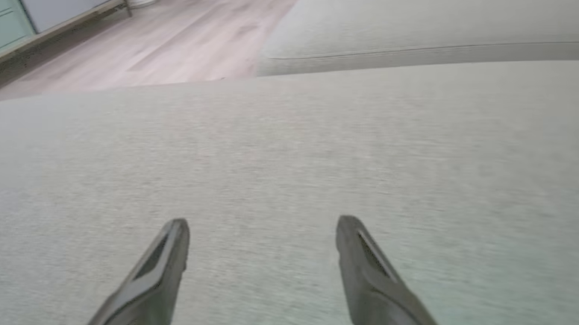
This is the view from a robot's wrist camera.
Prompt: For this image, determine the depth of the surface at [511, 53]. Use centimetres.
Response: ~47.9 centimetres

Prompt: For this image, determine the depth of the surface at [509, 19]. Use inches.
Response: ~19.6 inches

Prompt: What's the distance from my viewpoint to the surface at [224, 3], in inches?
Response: ~104.5 inches

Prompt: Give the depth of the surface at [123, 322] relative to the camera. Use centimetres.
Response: ~6.7 centimetres

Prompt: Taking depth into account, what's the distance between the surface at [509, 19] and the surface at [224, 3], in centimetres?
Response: ~245.9 centimetres

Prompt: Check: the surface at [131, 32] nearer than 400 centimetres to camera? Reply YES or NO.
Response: YES

